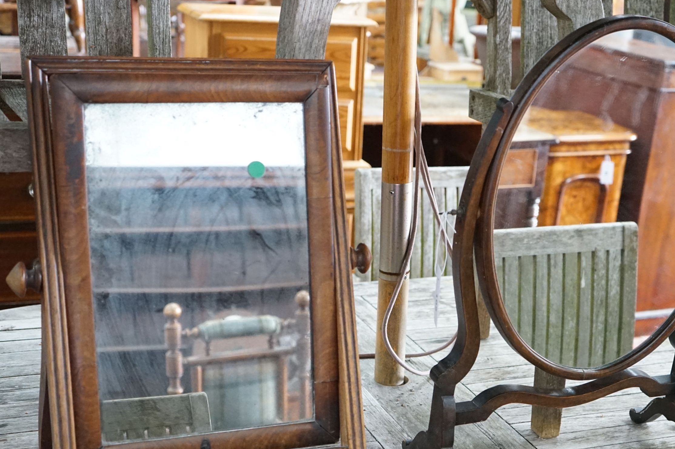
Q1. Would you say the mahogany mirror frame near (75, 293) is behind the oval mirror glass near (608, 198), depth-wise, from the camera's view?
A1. no

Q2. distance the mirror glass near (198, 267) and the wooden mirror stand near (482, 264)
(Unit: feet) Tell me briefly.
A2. The distance is about 1.0 feet.

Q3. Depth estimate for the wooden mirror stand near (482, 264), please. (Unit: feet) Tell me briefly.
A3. About 4.6 feet.

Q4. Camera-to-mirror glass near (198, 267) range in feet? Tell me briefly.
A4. Somewhere near 4.4 feet.

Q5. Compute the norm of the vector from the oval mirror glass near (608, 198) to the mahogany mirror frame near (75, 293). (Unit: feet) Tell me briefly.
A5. About 2.1 feet apart.

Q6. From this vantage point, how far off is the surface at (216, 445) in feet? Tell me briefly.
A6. I'd estimate 4.4 feet.

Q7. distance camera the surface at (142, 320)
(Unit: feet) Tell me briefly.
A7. Somewhere near 4.4 feet.

